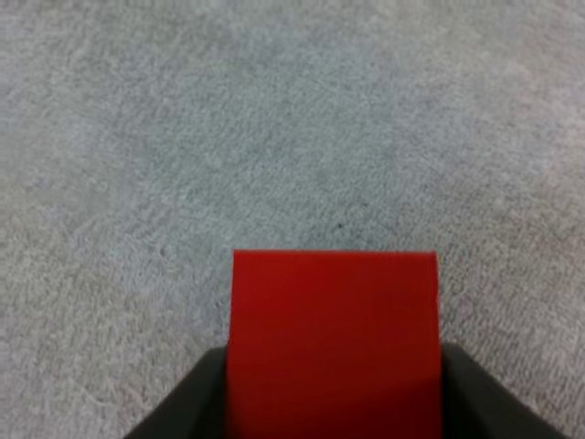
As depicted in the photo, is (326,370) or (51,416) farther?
(51,416)

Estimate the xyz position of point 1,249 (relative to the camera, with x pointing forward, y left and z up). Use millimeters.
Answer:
(262, 139, -10)

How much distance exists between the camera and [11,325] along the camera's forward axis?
0.251 metres

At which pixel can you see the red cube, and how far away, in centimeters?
[334,339], 9.9 centimeters

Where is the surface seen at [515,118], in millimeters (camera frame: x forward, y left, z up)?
(270, -104, 53)

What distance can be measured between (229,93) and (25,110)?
4.09 inches

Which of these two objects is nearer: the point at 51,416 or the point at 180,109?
the point at 51,416

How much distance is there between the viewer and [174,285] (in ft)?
0.830

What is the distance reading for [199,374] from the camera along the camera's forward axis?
96 mm

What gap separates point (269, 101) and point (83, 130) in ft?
0.306

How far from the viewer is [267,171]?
26.8cm

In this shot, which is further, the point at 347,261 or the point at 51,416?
the point at 51,416

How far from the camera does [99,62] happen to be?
290mm

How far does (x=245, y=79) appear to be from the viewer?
0.284 meters

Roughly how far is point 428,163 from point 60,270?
0.178 m

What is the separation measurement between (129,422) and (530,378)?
0.168 m

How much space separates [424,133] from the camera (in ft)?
0.886

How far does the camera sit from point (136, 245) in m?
0.260
